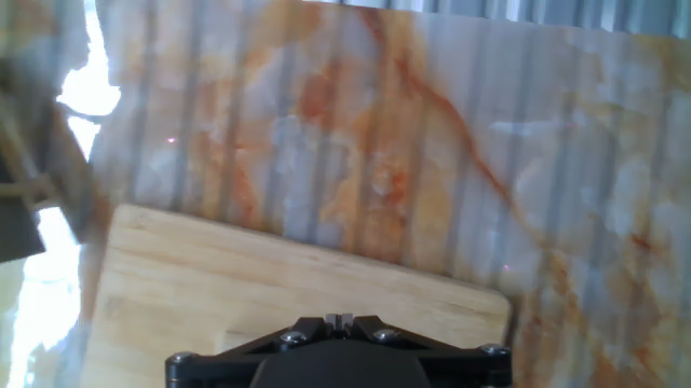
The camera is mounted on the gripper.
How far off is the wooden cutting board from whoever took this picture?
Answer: 16.0 in
